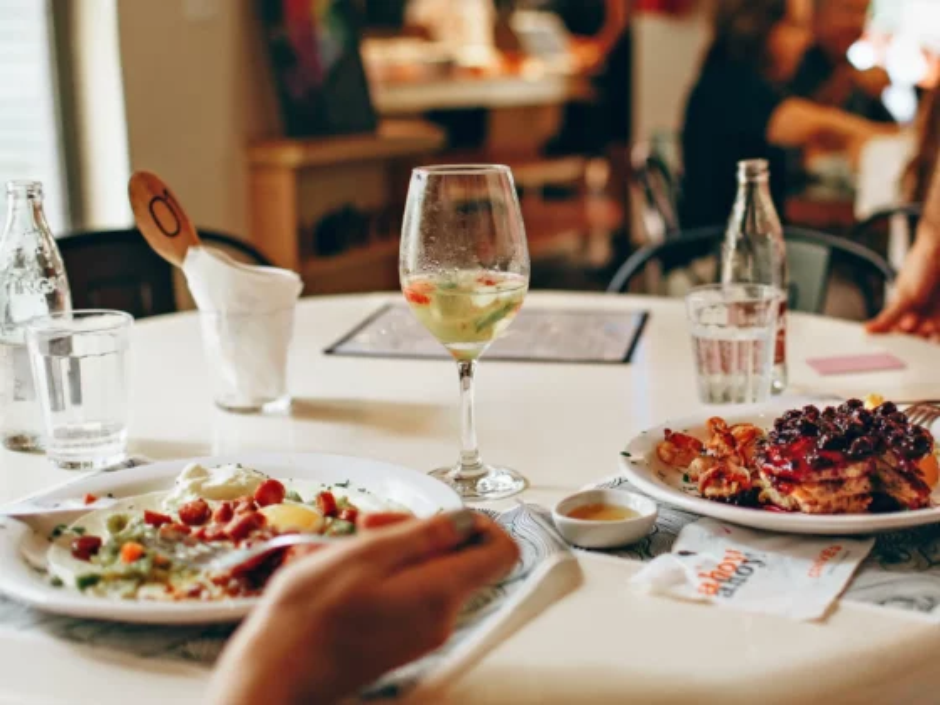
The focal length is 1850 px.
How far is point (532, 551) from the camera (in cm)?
105.6
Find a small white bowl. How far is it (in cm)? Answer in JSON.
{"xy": [605, 529], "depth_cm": 106.4}
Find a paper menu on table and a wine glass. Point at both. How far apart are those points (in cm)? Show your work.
Paper menu on table: at (517, 338), depth ≈ 162.1 cm
Wine glass: at (465, 289), depth ≈ 115.9 cm
Gap across the image ≈ 5.2 cm
Depth gap = 162.1 - 115.9 = 46.2 cm
Distance = √(gap across the image² + depth gap²) = √(5.2² + 46.2²) = 46.5 cm
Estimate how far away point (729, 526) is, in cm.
108.3
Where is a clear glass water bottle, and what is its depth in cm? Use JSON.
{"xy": [757, 249], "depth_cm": 150.5}
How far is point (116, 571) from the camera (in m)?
0.99
